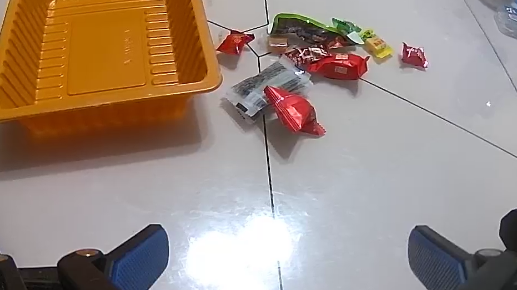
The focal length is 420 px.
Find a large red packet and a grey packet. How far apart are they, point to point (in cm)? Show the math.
Large red packet: pixel (293, 110), depth ≈ 38.2 cm
Grey packet: pixel (263, 84), depth ≈ 41.7 cm
Offset across the image ≈ 4.1 cm
Depth offset = 41.7 - 38.2 = 3.5 cm
Total distance = √(offset across the image² + depth offset²) = √(4.1² + 3.5²) = 5.4 cm
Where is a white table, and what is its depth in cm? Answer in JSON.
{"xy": [383, 167], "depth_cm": 41.9}
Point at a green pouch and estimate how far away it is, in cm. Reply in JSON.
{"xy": [302, 28], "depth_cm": 47.9}
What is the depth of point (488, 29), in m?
0.636
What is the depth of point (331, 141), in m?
0.425
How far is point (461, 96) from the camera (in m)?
0.512
